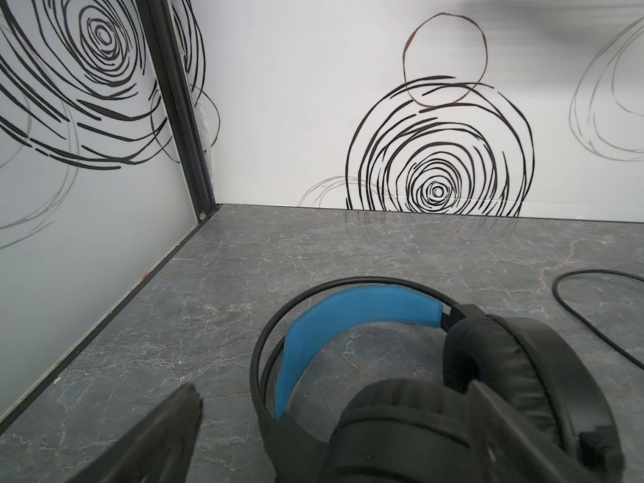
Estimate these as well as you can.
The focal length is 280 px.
How far is the black headphones in front of your fingers, counting only the gripper's forward direction? Tell me briefly.

About 4 cm.

In this wrist-cam shot, is the black headphones on the left or the right side of the fingers? Tell me briefly.

Right, no doubt.

